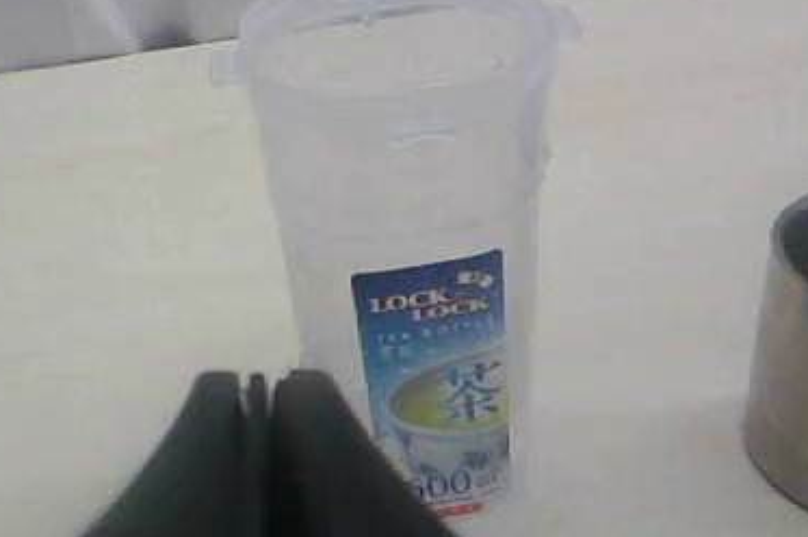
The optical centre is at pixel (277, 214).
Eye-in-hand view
1. position of the label wrt camera, x forward, y left, z up, units inches?
[10.9, -1.6, -1.3]
